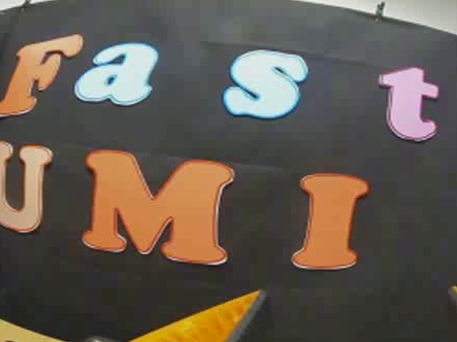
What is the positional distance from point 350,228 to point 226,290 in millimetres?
347

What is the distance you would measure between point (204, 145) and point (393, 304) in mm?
664

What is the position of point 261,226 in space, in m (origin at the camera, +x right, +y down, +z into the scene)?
(0.074, 0.146, 0.780)

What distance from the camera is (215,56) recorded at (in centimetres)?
84.9

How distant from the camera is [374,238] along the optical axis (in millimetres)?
762

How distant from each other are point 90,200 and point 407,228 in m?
0.817

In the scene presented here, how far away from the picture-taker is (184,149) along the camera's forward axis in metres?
0.816

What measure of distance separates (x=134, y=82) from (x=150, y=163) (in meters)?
0.247

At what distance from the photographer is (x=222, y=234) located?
78.1cm

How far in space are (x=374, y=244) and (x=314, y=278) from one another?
0.592ft

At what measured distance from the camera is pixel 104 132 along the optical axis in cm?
83.2

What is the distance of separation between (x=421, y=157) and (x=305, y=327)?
23.48 inches

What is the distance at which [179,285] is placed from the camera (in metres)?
0.770

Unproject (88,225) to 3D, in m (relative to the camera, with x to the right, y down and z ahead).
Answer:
(-0.368, 0.145, 0.799)

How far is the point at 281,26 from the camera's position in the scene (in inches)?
33.84

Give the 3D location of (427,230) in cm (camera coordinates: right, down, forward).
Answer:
(51.1, 18.3, 75.9)

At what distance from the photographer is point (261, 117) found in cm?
82.1

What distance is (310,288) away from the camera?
754 mm
